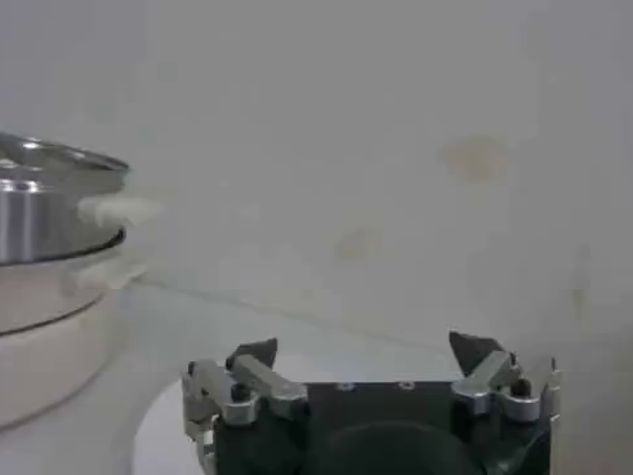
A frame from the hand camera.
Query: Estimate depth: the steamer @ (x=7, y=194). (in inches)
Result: 12.4 inches
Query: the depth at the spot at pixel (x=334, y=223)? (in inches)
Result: 26.3 inches
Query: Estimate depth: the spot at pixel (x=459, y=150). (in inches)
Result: 24.1 inches
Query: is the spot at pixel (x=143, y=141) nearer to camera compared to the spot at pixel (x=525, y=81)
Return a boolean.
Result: false
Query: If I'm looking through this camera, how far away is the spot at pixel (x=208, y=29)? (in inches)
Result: 25.5 inches
